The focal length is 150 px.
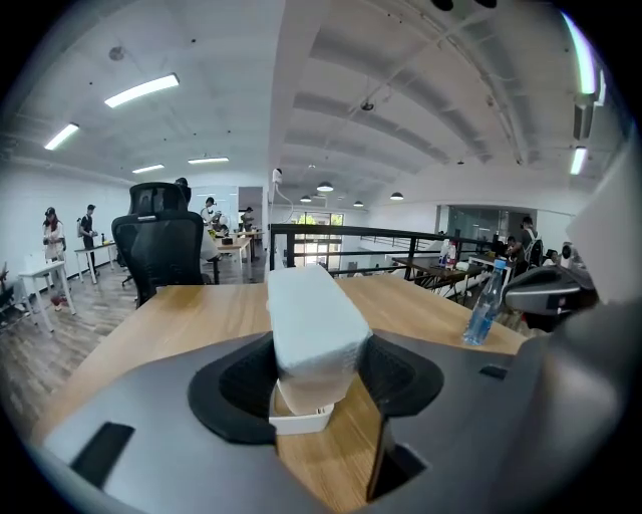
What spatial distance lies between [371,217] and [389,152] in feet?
8.88

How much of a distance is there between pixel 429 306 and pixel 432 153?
18.630 feet

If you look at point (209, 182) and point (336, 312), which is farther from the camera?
point (209, 182)

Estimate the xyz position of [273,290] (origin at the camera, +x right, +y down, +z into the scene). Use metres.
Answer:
(-0.031, 0.023, 0.100)

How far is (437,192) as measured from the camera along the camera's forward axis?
4244mm

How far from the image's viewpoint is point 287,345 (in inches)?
2.64

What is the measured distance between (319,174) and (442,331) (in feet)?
21.56

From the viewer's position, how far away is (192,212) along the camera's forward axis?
58.9 centimetres

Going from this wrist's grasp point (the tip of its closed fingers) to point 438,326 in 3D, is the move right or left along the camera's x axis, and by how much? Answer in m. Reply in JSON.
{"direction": "right", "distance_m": 0.358}

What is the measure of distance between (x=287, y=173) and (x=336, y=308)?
22.533ft

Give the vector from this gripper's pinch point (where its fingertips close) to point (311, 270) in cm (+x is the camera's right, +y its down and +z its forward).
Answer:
(-1.3, -4.3, 0.5)

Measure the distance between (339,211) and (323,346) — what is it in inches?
253.01

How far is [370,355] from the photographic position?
7.4cm

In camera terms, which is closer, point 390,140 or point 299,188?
point 390,140

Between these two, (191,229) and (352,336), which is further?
(191,229)

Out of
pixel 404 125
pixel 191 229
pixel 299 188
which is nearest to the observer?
pixel 191 229

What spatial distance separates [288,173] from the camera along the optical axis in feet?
19.05

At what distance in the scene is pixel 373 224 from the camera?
6.14 meters

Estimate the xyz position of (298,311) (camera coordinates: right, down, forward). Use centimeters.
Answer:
(-1.2, 3.2, 8.5)

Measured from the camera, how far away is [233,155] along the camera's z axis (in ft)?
13.83

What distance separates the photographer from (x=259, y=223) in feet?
17.69

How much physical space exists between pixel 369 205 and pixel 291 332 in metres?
6.89

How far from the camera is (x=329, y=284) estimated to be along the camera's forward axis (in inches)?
4.13

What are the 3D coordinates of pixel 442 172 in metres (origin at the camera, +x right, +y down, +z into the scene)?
(4.299, -2.950, 3.964)

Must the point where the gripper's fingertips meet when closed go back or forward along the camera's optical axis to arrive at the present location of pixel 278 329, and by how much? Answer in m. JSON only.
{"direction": "back", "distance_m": 0.036}

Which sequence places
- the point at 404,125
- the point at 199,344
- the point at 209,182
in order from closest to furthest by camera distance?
1. the point at 199,344
2. the point at 404,125
3. the point at 209,182

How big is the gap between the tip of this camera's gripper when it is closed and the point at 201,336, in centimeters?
36.9
